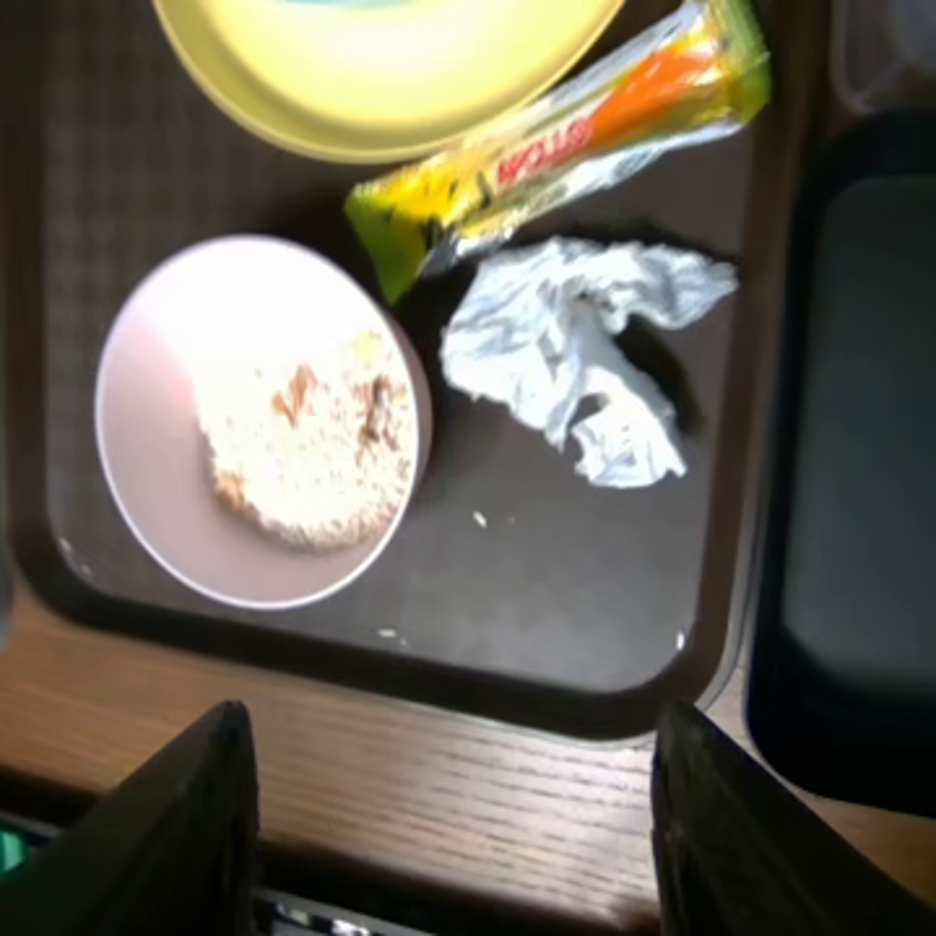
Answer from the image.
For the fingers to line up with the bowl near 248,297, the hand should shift 3 inches left.
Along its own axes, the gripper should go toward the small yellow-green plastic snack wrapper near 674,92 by 3 inches right and 3 inches up.
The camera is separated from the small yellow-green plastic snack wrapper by 10 inches.
